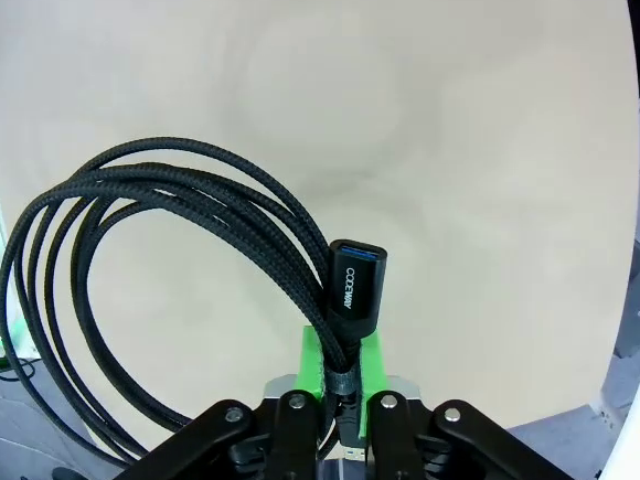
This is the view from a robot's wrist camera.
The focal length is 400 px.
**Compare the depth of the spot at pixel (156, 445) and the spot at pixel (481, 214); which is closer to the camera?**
The spot at pixel (481, 214)

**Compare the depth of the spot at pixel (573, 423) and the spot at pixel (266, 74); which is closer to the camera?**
The spot at pixel (266, 74)

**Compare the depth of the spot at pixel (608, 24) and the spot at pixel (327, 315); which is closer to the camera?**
The spot at pixel (327, 315)

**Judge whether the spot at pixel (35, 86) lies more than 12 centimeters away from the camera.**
Yes

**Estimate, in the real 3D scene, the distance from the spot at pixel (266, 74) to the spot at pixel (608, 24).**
Approx. 30 centimeters

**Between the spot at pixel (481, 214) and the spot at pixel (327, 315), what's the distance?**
Approx. 21 centimeters

